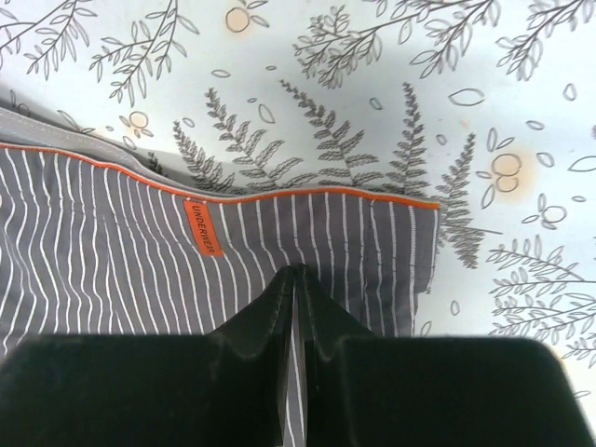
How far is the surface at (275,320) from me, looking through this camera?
3.7 in

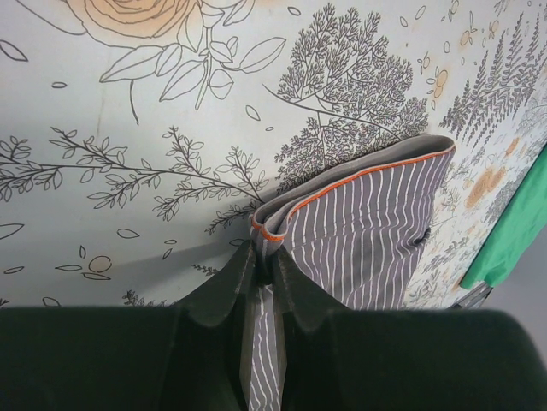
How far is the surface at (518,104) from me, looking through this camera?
11.6 in

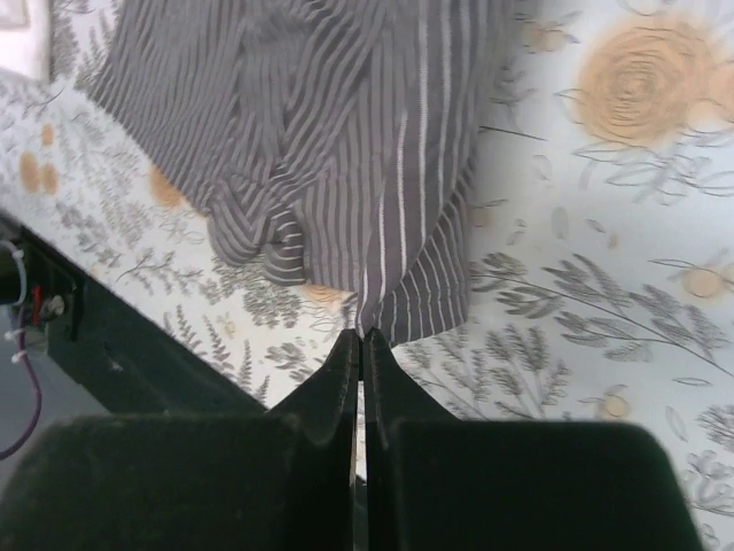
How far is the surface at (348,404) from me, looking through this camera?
3.4 in

